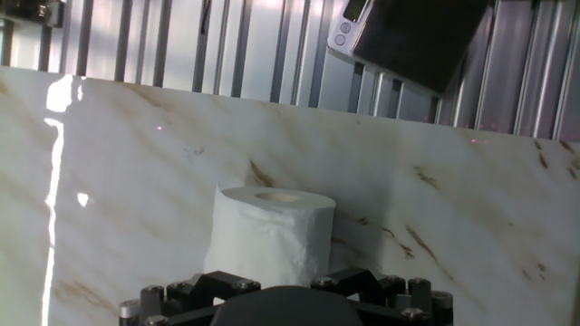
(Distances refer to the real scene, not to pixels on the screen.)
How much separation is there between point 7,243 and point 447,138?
469 mm

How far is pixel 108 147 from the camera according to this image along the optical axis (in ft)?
1.385

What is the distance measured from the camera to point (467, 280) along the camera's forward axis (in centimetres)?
41.9

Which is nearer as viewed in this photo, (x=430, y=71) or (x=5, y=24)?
(x=430, y=71)

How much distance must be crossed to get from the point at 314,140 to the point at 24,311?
0.360m

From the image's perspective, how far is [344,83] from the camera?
412mm

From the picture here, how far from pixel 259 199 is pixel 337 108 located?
0.128m

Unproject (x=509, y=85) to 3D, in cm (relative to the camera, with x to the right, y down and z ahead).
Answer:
(21.5, -7.3, 40.7)

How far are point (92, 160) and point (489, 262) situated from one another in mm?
419

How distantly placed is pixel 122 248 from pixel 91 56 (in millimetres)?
200

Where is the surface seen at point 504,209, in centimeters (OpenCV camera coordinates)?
(21.2, 5.0, 41.3)

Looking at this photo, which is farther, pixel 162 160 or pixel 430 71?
pixel 162 160

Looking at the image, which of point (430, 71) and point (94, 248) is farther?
point (94, 248)

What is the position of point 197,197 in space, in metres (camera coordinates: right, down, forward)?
(-0.099, 0.040, 0.423)

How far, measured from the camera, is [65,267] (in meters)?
0.433

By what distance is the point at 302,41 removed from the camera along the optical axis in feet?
1.349

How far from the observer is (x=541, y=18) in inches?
15.81

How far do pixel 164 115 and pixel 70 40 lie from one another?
0.122m

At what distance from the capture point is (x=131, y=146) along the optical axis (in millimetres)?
421

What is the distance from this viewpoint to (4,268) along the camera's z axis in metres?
0.436

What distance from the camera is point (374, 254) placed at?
421 mm
